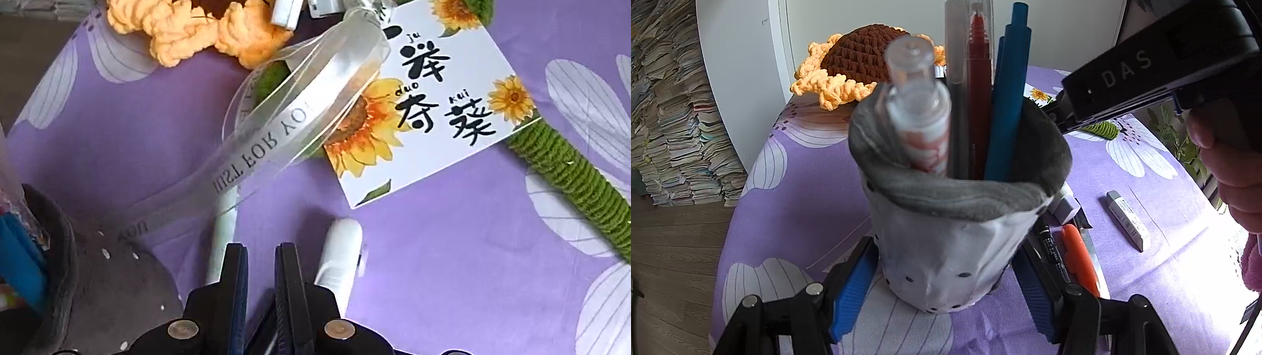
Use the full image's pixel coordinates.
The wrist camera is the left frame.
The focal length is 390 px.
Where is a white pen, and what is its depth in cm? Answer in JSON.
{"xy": [340, 252], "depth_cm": 15.6}
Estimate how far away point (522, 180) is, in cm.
17.4
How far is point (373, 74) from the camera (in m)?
0.166
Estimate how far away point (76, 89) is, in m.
0.262
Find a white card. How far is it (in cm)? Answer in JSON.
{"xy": [425, 95], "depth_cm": 17.6}
